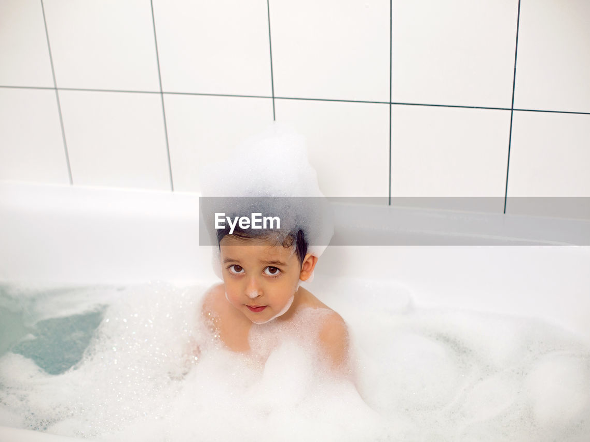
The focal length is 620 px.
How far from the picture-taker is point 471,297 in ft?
4.57

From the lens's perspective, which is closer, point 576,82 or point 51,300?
point 576,82

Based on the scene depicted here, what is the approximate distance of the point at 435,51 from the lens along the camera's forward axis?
127cm

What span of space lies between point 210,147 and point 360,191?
1.25 feet

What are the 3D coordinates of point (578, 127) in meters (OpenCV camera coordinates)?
(0.57, -0.19, 1.24)

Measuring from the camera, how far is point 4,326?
1471 millimetres

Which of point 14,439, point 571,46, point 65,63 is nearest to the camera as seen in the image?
point 14,439

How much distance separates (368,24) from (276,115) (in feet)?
0.96

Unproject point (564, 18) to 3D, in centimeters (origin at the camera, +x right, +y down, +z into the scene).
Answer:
(51, -39, 117)

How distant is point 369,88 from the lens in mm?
1334

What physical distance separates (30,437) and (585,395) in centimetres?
93

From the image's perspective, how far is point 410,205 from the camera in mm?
1430

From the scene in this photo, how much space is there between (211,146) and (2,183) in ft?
2.06

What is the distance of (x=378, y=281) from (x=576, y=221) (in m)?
0.45

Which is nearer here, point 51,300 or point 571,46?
point 571,46

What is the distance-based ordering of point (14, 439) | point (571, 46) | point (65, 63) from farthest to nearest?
point (65, 63) > point (571, 46) > point (14, 439)

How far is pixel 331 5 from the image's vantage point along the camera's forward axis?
4.23 ft

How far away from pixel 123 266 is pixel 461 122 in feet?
2.98

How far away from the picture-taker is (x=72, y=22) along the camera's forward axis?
1.49m

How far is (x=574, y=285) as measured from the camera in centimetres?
128

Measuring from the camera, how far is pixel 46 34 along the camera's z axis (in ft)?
5.00

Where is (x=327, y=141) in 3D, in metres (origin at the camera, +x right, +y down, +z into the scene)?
(0.07, -0.18, 1.40)
